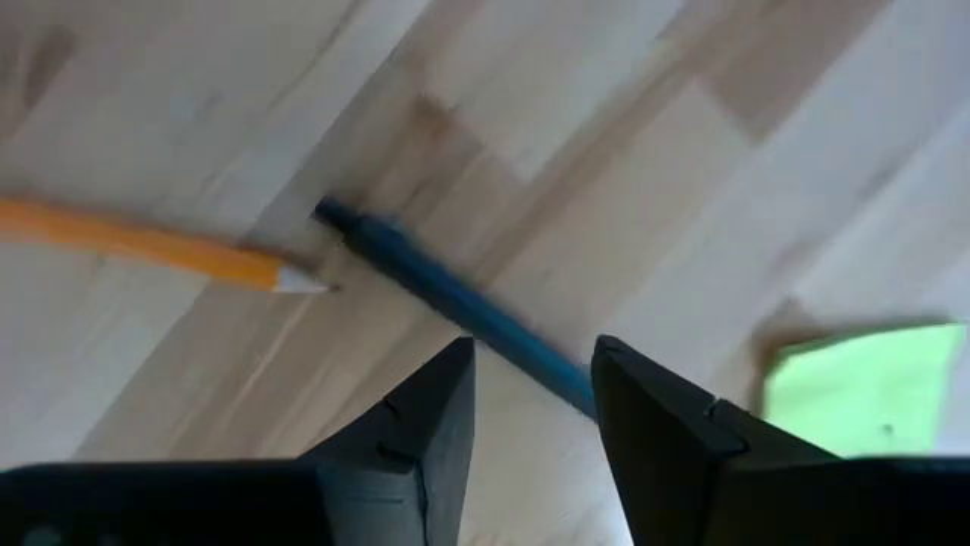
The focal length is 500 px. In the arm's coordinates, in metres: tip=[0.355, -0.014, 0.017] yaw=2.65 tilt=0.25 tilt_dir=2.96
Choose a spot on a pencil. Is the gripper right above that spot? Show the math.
Pencil: pixel (144, 241)
Where the gripper would land: (513, 318)
Error right in the image ≈ -0.083 m
Error up in the image ≈ 0.025 m
Image right, in the arm's axes = (cos(yaw), sin(yaw)) = (cos(2.65), sin(2.65)) = (-0.882, 0.472)
Image up, in the arm's axes = (-sin(yaw), cos(yaw)) = (-0.472, -0.882)
Move = error right * image right + error up * image up = -0.083 * (-0.882, 0.472) + 0.025 * (-0.472, -0.882) = (0.061, -0.061) m
Target = tip + move = (0.355, -0.014) + (0.061, -0.061) = (0.416, -0.075) m
Distance to move = sqrt(0.061^2 + (-0.061)^2) = 0.086 m
Lined up (within 0.02 m)? 0.086 >= 0.02, so no
